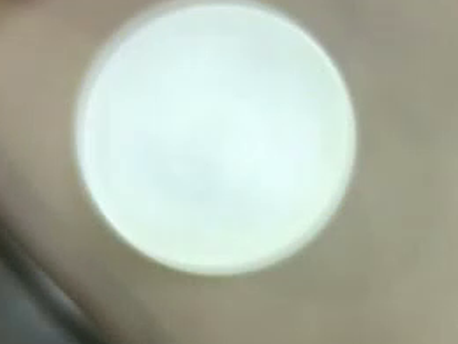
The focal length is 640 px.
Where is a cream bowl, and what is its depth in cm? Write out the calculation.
Pixel: (217, 136)
Edge pixels: (74, 134), (356, 134)
Size in pixels = 356 − 74 = 282 px
Physical size ≈ 10.7 cm
Depth = focal length × physical size ÷ size in pixels = 640 × 10.7 ÷ 282 = 24.3 cm
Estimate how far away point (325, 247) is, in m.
0.293
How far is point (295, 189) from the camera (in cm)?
24.2
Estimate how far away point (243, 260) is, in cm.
23.7
